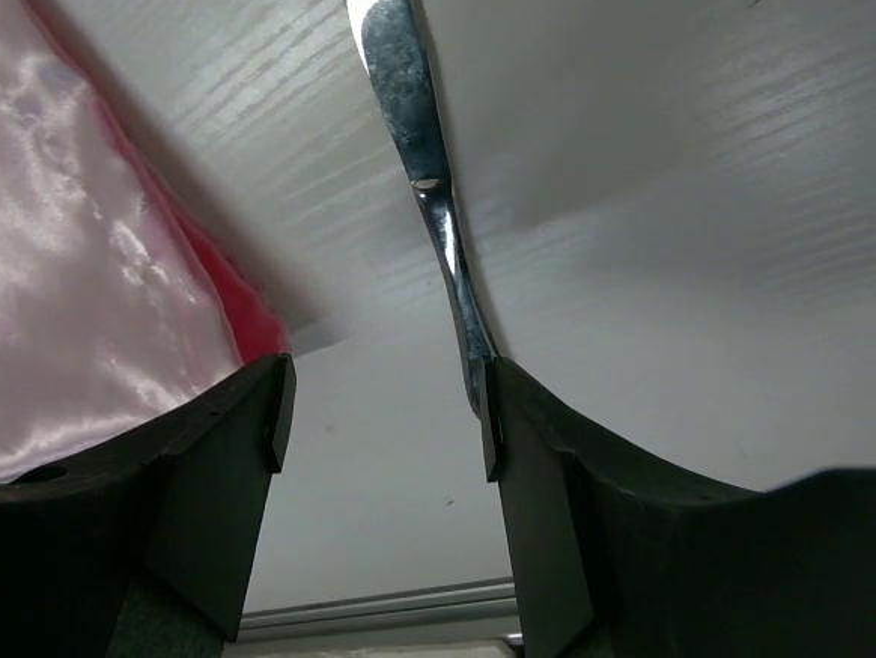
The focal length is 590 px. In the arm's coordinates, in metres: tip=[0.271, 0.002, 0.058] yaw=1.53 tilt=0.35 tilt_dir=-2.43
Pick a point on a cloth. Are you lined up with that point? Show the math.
Cloth: at (71, 318)
Going straight down, the gripper lands at: (424, 273)
Offset right in the picture ≈ -0.133 m
Offset up in the picture ≈ -0.033 m
Picture right, in the arm's axes = (cos(yaw), sin(yaw)) = (cos(1.53), sin(1.53)) = (0.041, 0.999)
Picture up, in the arm's axes = (-sin(yaw), cos(yaw)) = (-0.999, 0.041)
Move = offset right · picture right + offset up · picture up = -0.133 · (0.041, 0.999) + (-0.033) · (-0.999, 0.041) = (0.028, -0.134) m
Goal = tip + move = (0.271, 0.002) + (0.028, -0.134) = (0.299, -0.132) m
Distance to move = √(0.028² + (-0.134)²) = 0.137 m
Lined up (within 0.02 m)? 0.137 ≥ 0.02, so no
